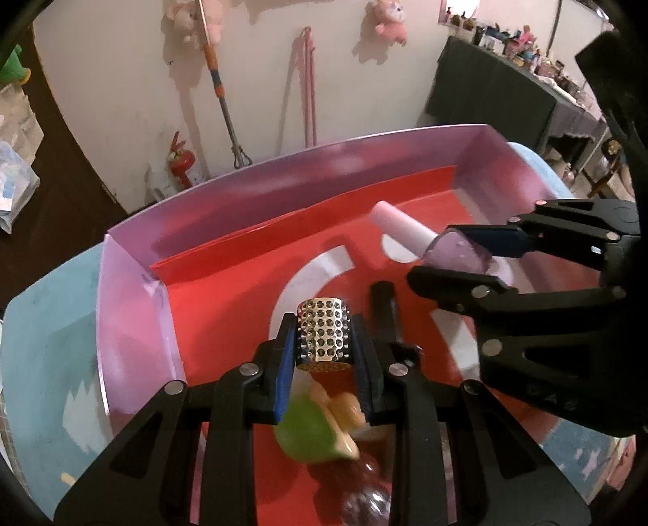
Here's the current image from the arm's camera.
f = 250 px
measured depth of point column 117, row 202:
96.0 cm
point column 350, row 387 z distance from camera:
13.7 cm
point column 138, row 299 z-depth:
12.8 cm
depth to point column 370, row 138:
14.7 cm
